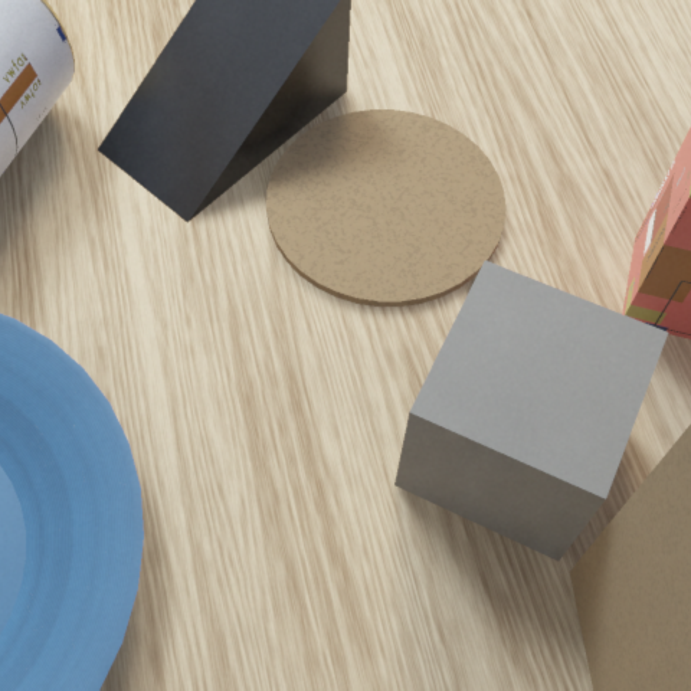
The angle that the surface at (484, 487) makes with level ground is 90°.
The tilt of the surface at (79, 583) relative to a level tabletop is 22°.
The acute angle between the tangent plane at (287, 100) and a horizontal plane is 90°.
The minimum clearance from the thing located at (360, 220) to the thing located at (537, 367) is 23 mm.
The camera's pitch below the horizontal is 61°.
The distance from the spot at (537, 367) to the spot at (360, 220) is 119 mm.
